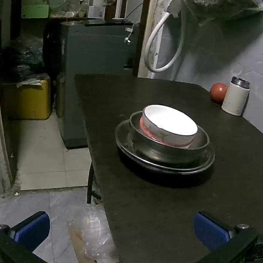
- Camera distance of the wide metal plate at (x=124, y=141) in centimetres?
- Around 34.5cm.
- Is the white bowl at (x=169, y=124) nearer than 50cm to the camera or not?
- Yes.
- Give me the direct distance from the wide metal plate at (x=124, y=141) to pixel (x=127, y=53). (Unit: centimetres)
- Around 108.9cm.
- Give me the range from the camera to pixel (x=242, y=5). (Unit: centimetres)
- Around 51.0cm.
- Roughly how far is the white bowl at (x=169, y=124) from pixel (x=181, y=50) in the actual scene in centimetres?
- Around 76.7cm.
